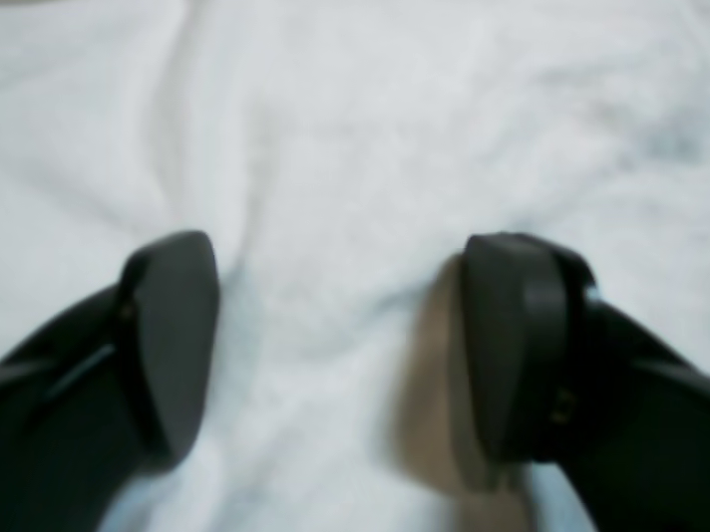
- farther one between pixel column 540, row 339 and pixel column 385, row 181: pixel column 385, row 181
- deeper object, pixel column 4, row 450 vs pixel column 604, row 50: pixel column 604, row 50
- pixel column 561, row 143 distance to camera: 12.6cm
- viewer distance to pixel column 145, row 497: 9.2cm
- measured depth of pixel column 106, row 256: 11.0cm
